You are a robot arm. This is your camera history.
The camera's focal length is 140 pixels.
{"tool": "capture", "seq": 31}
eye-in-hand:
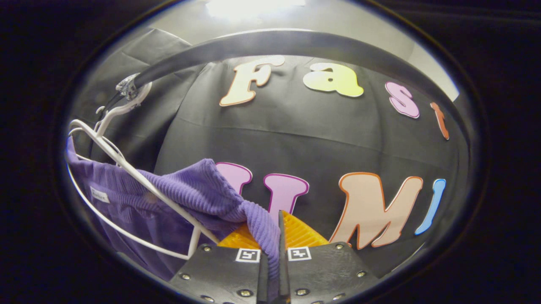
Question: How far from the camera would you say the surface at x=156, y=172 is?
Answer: Measured from the camera, the surface at x=156, y=172 is 475mm away.

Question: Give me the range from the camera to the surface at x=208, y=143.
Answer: The camera sees the surface at x=208, y=143 at a depth of 466mm.

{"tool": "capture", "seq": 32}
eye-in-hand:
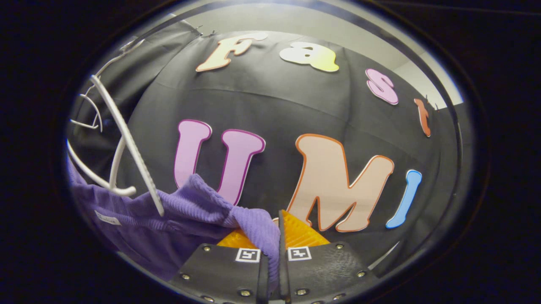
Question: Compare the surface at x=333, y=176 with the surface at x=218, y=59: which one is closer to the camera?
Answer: Between the surface at x=218, y=59 and the surface at x=333, y=176, the nearer to the camera turns out to be the surface at x=333, y=176.

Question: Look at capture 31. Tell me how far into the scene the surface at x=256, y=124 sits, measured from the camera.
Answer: The z-distance from the camera to the surface at x=256, y=124 is 434mm.

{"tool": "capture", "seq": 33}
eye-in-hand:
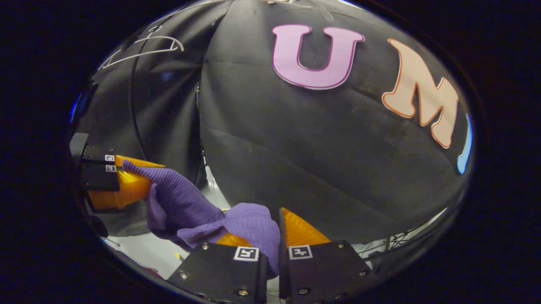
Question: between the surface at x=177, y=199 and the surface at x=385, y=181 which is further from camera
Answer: In this photo, of the surface at x=177, y=199 and the surface at x=385, y=181, the more distant one is the surface at x=385, y=181.

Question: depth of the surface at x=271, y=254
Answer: In this image, the depth of the surface at x=271, y=254 is roughly 67mm.

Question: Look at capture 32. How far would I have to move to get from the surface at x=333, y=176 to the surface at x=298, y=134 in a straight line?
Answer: The vector from the surface at x=333, y=176 to the surface at x=298, y=134 has a length of 154mm.

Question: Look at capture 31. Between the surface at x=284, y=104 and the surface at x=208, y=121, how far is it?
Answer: The vector from the surface at x=208, y=121 to the surface at x=284, y=104 has a length of 318mm.

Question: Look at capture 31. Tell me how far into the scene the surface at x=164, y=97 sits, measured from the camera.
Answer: The z-distance from the camera to the surface at x=164, y=97 is 434mm.

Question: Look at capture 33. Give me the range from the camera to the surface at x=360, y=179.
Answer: The range from the camera to the surface at x=360, y=179 is 369mm.

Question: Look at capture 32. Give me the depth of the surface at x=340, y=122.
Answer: The surface at x=340, y=122 has a depth from the camera of 343mm.

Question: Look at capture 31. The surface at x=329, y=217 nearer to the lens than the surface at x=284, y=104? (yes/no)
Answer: Yes.

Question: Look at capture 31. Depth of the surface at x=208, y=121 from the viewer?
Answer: The surface at x=208, y=121 appears at a camera distance of 498mm.

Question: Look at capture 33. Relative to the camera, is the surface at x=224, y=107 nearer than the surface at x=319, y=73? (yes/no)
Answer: No.

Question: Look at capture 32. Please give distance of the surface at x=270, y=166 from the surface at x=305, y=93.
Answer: The 3D distance between the surface at x=270, y=166 and the surface at x=305, y=93 comes to 264mm.

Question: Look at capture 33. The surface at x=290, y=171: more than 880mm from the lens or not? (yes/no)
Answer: No.

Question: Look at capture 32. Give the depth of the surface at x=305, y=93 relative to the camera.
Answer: The surface at x=305, y=93 sits 359mm from the camera.

